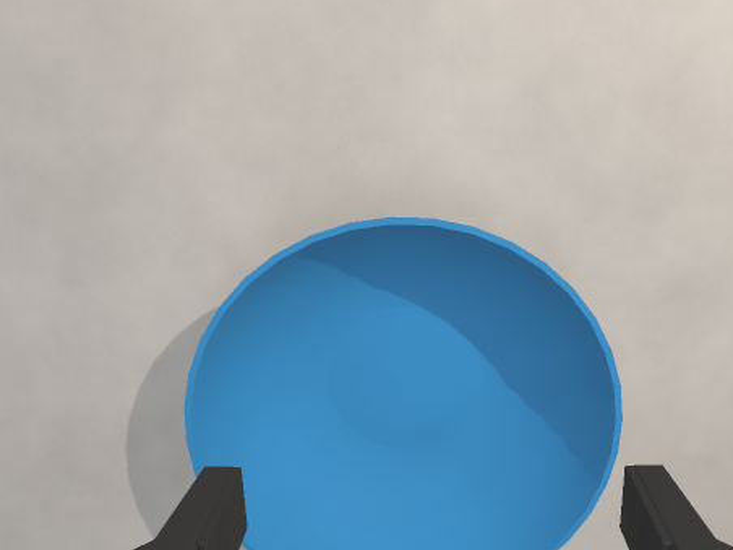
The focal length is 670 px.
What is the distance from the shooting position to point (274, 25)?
0.30m

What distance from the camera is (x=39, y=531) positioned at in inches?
15.00

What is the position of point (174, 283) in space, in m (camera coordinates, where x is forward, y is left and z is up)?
(0.334, 0.093, -0.004)

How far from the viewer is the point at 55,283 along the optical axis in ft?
1.11

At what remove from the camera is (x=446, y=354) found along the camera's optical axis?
33.3 cm

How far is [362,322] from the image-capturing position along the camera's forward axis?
33.1 cm

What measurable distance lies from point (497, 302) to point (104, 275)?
0.19 meters

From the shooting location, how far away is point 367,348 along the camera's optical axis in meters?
0.34

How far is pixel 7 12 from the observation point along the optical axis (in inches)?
11.85

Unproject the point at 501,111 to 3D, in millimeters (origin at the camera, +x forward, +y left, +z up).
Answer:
(301, -62, 75)

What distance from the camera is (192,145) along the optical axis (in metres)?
0.31

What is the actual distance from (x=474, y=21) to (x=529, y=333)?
0.473 feet

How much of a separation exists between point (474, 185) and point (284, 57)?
103 millimetres
